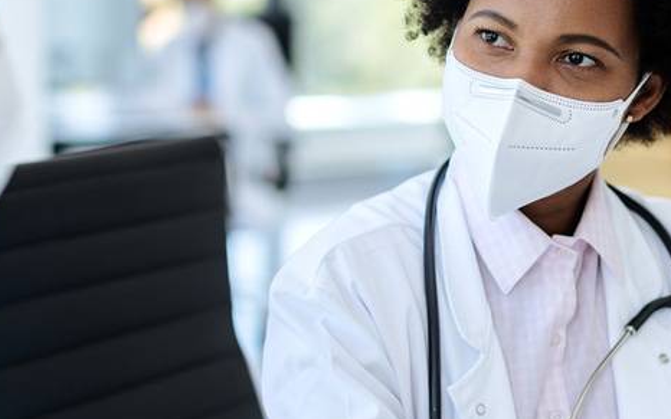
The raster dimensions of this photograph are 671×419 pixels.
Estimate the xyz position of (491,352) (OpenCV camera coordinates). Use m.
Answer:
(0.14, 0.13, 1.29)

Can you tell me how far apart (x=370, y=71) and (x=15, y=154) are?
6898 millimetres

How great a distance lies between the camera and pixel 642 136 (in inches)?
63.4

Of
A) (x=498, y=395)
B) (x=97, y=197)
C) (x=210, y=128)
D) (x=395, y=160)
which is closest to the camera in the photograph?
(x=498, y=395)

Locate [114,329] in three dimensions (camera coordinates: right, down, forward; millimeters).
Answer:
(-238, 129, 1546)

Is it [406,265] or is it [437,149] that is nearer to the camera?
[406,265]

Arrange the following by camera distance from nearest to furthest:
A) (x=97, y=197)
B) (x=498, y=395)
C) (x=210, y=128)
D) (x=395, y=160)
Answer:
(x=498, y=395), (x=97, y=197), (x=210, y=128), (x=395, y=160)

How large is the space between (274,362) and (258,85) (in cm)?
405

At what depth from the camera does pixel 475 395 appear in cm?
127

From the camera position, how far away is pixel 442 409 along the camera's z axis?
4.20ft

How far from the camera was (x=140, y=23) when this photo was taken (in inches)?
190

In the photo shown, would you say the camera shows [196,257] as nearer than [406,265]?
No

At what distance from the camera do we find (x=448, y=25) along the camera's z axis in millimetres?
1604

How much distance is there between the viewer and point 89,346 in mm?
1519

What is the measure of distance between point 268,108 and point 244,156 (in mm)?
276

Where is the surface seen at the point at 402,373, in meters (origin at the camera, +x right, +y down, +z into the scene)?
(0.06, 0.15, 1.27)

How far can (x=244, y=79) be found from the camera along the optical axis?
17.3 ft

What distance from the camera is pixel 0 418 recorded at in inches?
56.0

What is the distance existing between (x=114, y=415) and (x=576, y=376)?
1.64 ft

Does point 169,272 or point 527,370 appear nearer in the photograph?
point 527,370

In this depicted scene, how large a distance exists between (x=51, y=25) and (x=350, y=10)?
3.42 metres

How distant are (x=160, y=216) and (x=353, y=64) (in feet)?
20.9

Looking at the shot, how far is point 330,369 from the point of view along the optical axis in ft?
4.02
